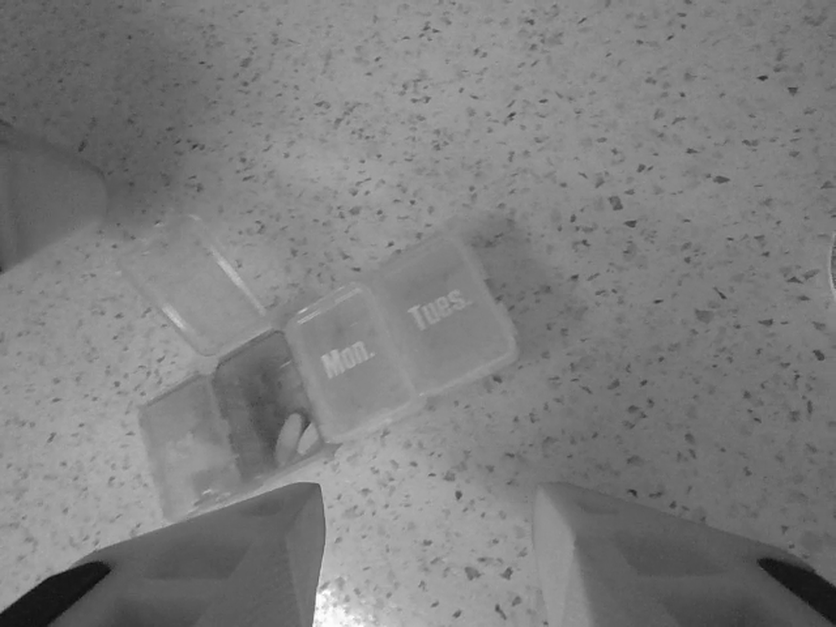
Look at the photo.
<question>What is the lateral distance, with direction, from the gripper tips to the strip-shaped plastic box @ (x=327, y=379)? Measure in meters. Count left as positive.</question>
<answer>+0.027</answer>
